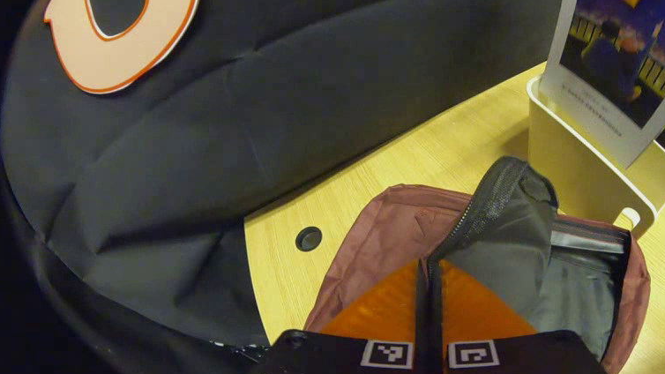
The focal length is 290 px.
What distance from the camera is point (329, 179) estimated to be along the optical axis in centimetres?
56.3

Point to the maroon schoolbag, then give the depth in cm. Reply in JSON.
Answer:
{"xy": [385, 235], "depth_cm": 32.4}

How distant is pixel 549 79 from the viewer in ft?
0.79

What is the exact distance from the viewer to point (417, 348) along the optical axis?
75 mm

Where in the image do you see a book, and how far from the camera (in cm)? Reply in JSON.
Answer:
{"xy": [632, 49], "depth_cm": 10.6}

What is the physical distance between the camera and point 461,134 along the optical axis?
0.49m

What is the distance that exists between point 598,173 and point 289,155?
43.3 cm

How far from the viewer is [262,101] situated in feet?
1.18

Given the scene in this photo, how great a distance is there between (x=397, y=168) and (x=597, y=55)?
0.40 metres

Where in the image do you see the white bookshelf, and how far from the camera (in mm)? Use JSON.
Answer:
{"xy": [579, 173], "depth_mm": 234}

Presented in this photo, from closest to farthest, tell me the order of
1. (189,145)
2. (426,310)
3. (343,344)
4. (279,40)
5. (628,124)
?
(343,344) < (426,310) < (628,124) < (279,40) < (189,145)

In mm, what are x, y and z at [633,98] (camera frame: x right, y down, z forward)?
(271, -86, 134)

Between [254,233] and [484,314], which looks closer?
[484,314]

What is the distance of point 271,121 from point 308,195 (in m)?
0.21

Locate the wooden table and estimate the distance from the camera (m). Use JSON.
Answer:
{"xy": [403, 164], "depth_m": 0.511}

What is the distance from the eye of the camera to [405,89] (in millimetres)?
421

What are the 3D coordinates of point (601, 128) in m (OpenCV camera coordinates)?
(0.289, -0.065, 0.196)

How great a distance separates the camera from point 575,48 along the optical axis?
0.566ft

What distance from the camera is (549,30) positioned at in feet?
1.24

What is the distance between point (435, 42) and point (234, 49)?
293 mm
